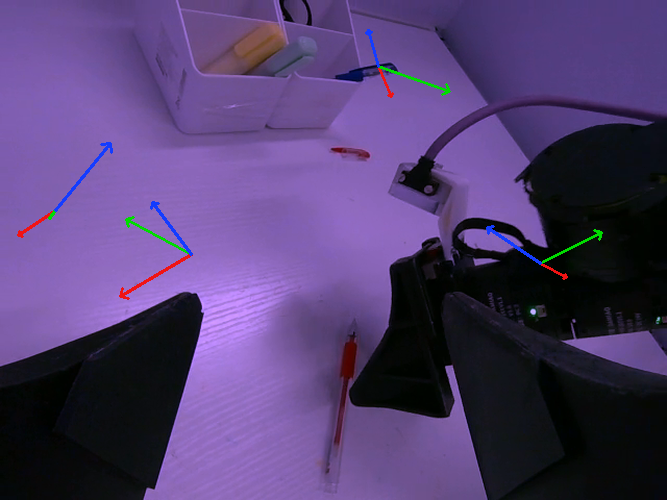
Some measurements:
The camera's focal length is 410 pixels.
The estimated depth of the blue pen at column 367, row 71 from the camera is 0.43 meters.
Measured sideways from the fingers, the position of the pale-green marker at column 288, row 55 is 0.03 meters left.
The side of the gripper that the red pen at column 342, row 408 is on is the right.
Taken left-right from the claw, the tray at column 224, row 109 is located 0.09 meters left.
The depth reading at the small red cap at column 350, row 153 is 0.48 meters.
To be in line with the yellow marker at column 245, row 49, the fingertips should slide 0.07 meters left.
